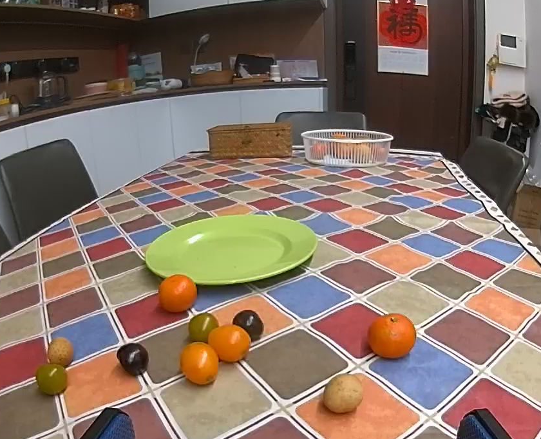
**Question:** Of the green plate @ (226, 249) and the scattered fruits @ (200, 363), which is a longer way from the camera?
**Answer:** The green plate is the more distant one.

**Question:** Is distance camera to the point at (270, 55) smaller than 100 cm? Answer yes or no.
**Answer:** No

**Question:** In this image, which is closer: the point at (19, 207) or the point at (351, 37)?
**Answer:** That would be the point at (19, 207).

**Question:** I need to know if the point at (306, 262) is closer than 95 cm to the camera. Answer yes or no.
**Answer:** Yes

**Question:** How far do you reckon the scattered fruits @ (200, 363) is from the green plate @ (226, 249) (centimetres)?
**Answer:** approx 25.9 cm

